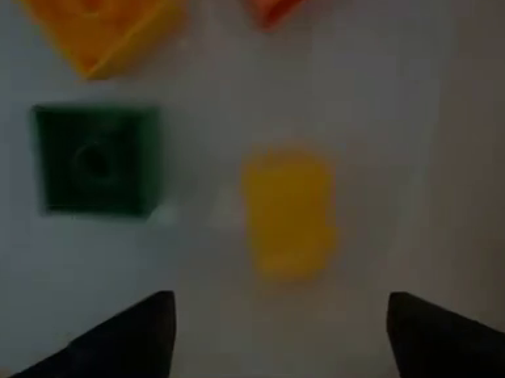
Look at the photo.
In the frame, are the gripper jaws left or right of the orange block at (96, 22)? right
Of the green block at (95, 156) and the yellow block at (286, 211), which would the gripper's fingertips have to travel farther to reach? green block
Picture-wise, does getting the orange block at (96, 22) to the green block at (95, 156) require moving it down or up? down
